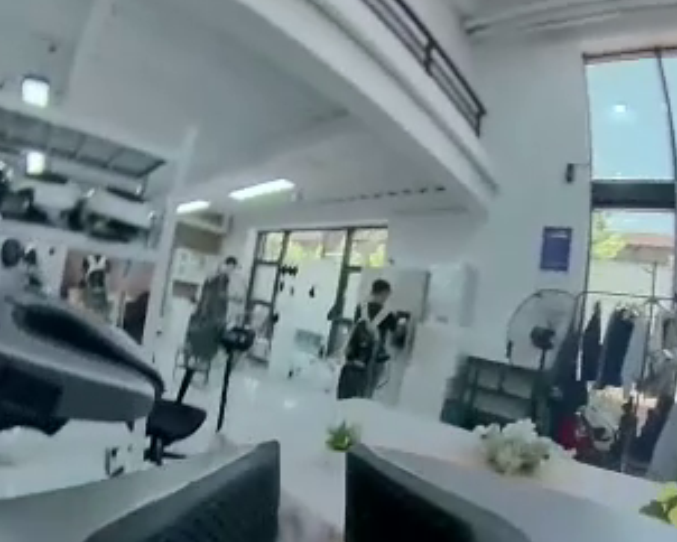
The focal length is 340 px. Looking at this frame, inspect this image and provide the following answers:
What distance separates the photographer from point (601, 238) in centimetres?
322.0

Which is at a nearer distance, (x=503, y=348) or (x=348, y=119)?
(x=348, y=119)

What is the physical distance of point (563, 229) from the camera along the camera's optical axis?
3.327 meters

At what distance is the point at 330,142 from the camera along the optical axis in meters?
3.156

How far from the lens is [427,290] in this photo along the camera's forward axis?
12.817 ft

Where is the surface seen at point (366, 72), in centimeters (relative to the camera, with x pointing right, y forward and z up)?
(19.4, 203.5, 128.7)

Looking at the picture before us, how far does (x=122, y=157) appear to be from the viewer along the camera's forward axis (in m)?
1.466

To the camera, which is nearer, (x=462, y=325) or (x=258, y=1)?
(x=258, y=1)

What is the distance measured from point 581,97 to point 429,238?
256.2 centimetres

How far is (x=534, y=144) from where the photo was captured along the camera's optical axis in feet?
11.883

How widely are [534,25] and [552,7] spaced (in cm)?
33.4

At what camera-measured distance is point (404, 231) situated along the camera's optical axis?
4540 millimetres

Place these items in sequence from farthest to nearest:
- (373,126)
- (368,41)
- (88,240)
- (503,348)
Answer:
(503,348), (373,126), (368,41), (88,240)

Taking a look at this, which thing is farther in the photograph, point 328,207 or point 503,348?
point 328,207

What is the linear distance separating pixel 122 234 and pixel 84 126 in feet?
1.558

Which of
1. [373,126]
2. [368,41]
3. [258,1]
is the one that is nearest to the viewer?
[258,1]

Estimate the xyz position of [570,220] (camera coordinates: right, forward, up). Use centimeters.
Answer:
(251.0, 330.2, 55.5)

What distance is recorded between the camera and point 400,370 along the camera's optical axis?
152.71 inches

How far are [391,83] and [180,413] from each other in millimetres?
2848

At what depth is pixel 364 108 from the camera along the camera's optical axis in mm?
2229

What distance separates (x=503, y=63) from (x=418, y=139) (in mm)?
2770

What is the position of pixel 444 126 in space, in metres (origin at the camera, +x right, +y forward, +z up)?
(0.914, 2.734, 1.232)

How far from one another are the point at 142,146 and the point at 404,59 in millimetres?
1852
